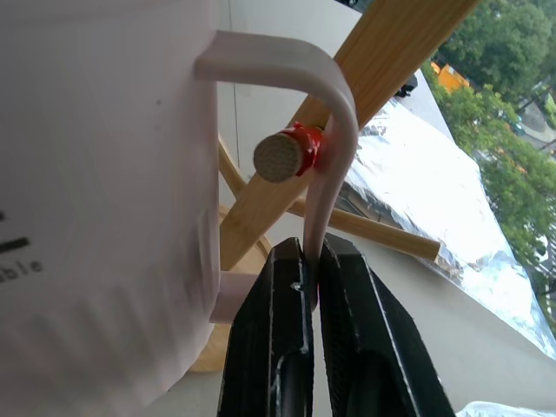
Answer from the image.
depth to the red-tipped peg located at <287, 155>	7.3 cm
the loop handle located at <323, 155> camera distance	7.4 cm
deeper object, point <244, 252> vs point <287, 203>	point <244, 252>
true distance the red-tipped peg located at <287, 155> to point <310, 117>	3.3 cm
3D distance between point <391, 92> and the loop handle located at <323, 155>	4.4 cm
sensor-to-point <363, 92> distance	10.3 cm
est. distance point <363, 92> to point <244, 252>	9.2 cm
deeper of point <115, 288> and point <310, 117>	point <310, 117>
